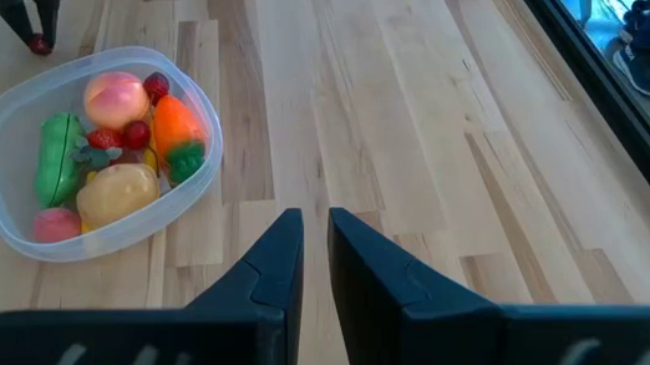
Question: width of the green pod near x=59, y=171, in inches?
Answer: Approx. 1.2 inches

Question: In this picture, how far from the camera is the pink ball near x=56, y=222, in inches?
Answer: Approx. 11.3 inches

